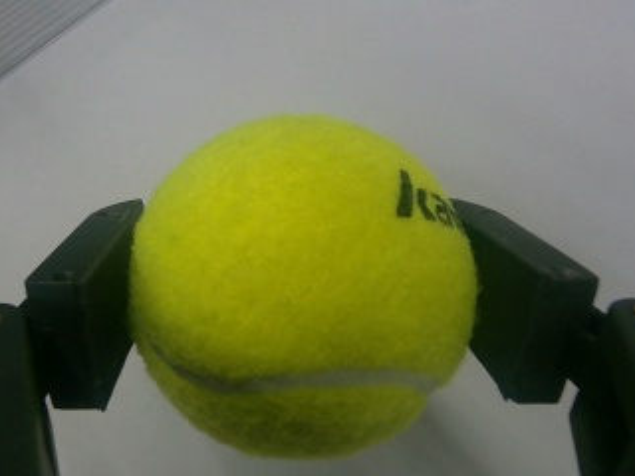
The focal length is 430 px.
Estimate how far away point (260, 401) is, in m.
0.065
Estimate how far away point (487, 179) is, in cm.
16.7
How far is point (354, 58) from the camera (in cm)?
21.3
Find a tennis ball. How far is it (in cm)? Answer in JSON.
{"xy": [302, 300], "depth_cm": 6.2}
